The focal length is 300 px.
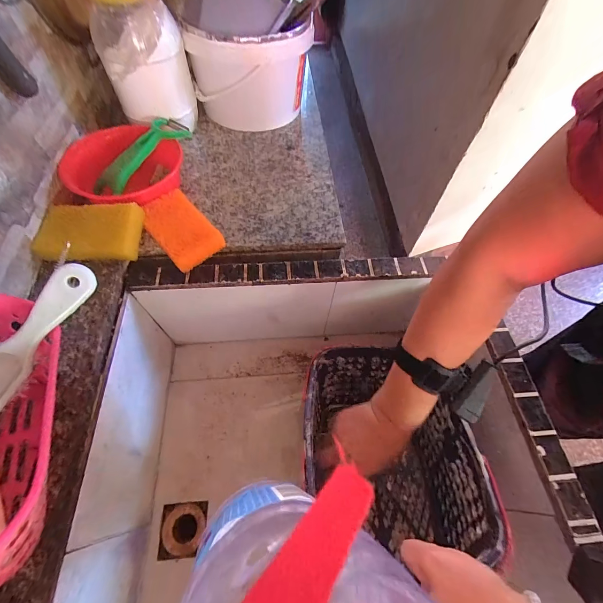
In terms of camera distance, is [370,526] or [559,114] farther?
[559,114]

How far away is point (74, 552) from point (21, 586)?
5.0 cm

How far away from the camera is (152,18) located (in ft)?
1.445

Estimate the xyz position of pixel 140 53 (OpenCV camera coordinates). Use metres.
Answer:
(-0.246, -0.380, 0.461)

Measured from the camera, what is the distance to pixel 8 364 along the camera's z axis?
0.783 feet

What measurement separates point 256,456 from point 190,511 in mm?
119

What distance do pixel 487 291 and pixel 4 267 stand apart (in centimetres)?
52.6

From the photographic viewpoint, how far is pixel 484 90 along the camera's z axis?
952 millimetres

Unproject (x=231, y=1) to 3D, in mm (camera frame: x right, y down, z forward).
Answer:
(-144, -619, 621)

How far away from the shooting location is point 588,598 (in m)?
0.209

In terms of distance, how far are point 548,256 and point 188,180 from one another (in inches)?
20.26

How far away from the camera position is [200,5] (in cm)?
44.9

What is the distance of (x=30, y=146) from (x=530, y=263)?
1.950ft

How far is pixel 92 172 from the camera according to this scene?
48.1 centimetres

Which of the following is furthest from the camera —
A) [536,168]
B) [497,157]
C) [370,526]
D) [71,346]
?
[497,157]

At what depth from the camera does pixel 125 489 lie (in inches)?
15.47

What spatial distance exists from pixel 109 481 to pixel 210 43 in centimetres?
65.1

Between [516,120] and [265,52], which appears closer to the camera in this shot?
[265,52]

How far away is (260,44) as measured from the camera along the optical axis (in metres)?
0.477

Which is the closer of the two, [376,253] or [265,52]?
[265,52]

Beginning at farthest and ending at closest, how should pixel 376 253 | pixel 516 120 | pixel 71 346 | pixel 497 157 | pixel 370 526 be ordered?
pixel 376 253
pixel 497 157
pixel 516 120
pixel 370 526
pixel 71 346

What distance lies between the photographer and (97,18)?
41.5cm

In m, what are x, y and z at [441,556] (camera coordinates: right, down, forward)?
(0.111, 0.202, 0.238)
